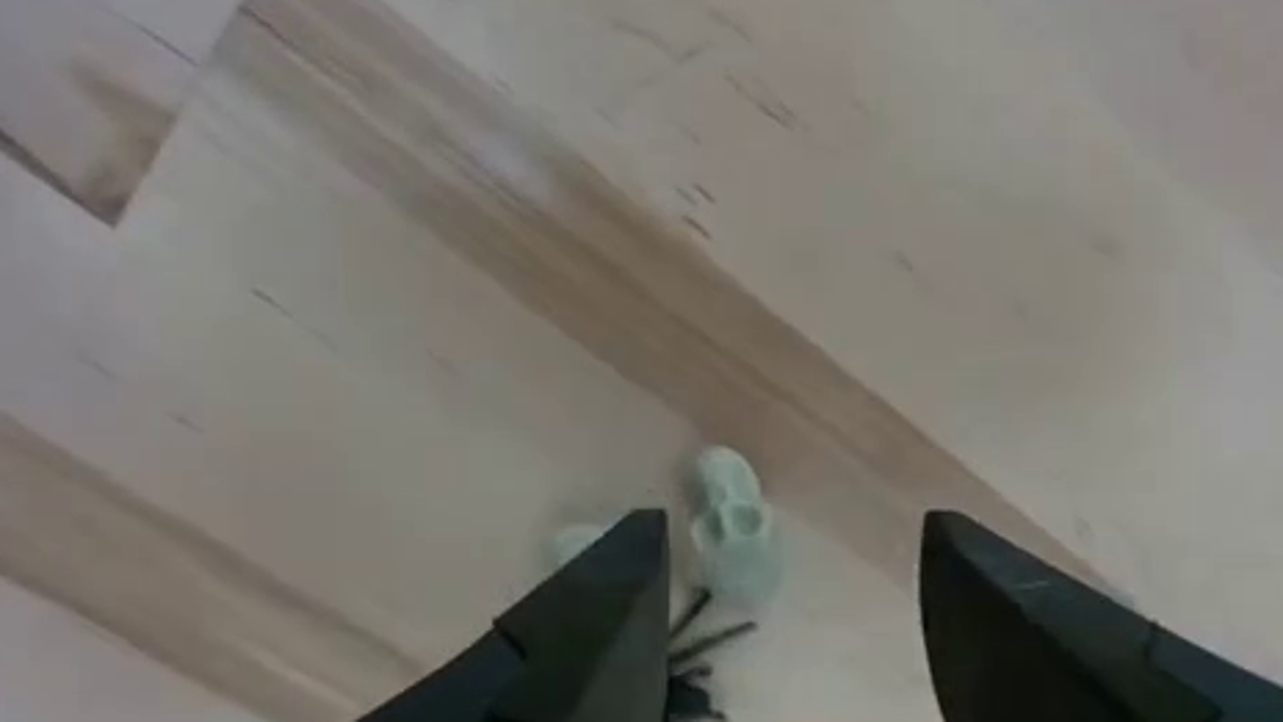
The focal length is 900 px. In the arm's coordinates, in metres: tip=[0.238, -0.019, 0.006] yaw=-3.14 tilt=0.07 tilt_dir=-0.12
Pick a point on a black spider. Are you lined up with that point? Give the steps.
Black spider: pixel (695, 698)
Going straight down, the gripper lands at: (814, 505)
Offset right in the image ≈ -0.017 m
Offset up in the image ≈ -0.030 m
Image right, in the arm's axes = (cos(yaw), sin(yaw)) = (cos(-3.14), sin(-3.14)) = (-1.000, -0.002)
Image up, in the arm's axes = (-sin(yaw), cos(yaw)) = (0.002, -1.000)
Move = offset right × image right + offset up × image up = -0.017 × (-1.000, -0.002) + (-0.030) × (0.002, -1.000) = (0.017, 0.030) m
Target = tip + move = (0.238, -0.019) + (0.017, 0.030) = (0.255, 0.011) m
Distance to move = √(0.017² + 0.030²) = 0.034 m
Lined up (within 0.02 m)? 0.034 ≥ 0.02, so no
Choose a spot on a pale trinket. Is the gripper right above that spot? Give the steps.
Pale trinket: pixel (731, 504)
Going straight down, the gripper lands at: (814, 505)
Offset right in the image ≈ -0.012 m
Offset up in the image ≈ 0.000 m
Image right, in the arm's axes = (cos(yaw), sin(yaw)) = (cos(-3.14), sin(-3.14)) = (-1.000, -0.002)
Image up, in the arm's axes = (-sin(yaw), cos(yaw)) = (0.002, -1.000)
Move = offset right × image right + offset up × image up = -0.012 × (-1.000, -0.002) + 0.000 × (0.002, -1.000) = (0.012, 0.000) m
Target = tip + move = (0.238, -0.019) + (0.012, 0.000) = (0.250, -0.019) m
Distance to move = √(0.012² + 0.000²) = 0.012 m
Lined up (within 0.02 m)? 0.012 < 0.02, so yes
